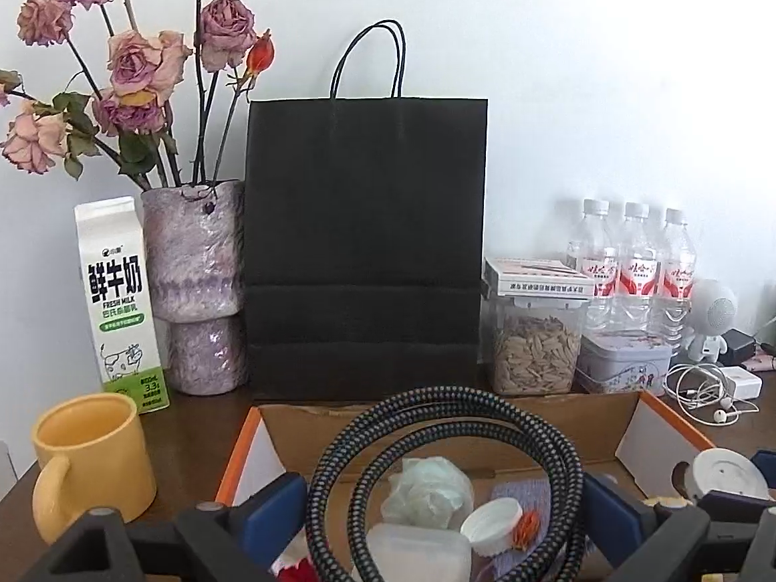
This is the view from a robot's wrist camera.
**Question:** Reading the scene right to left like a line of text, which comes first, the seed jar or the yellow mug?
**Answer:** The seed jar

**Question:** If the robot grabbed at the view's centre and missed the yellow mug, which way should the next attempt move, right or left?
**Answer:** Left

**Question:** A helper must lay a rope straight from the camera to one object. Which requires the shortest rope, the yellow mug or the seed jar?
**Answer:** The yellow mug

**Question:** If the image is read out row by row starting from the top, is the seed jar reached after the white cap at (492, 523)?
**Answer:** No

